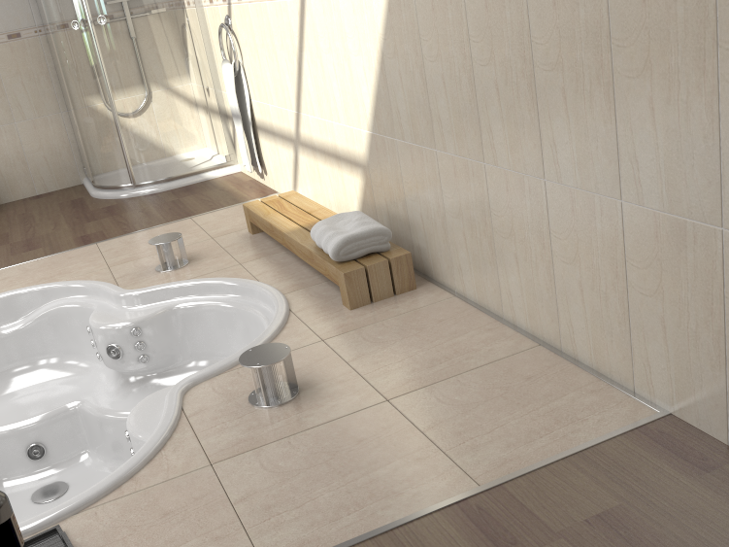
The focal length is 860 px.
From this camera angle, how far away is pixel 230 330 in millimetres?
3437

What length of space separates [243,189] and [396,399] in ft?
9.30

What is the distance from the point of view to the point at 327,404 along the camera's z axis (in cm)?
237

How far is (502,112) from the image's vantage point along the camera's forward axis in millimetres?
2354

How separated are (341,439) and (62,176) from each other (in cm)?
432

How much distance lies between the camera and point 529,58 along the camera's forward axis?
7.10ft

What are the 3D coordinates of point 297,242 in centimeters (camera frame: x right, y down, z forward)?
(-26, -12, 335)

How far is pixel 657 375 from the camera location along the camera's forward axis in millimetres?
2057

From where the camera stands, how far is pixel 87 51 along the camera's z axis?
197 inches

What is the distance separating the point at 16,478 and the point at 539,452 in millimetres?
2425

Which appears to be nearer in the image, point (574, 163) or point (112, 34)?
point (574, 163)

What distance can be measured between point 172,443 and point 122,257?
192 centimetres

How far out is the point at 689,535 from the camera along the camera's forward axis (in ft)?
5.41

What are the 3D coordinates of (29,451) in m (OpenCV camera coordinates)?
(-1.38, 0.73, 3.52)

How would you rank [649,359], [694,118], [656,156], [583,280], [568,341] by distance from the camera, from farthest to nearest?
[568,341] > [583,280] > [649,359] > [656,156] > [694,118]

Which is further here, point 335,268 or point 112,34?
point 112,34

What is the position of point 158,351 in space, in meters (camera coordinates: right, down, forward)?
(-0.83, 0.31, 3.46)

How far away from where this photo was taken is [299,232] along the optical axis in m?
3.46

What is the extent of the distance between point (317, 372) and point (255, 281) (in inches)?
34.9

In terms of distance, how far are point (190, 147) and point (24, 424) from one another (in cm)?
228

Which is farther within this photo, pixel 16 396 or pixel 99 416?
pixel 16 396

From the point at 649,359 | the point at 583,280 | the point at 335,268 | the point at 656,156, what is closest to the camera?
the point at 656,156

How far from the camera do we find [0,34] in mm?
5475
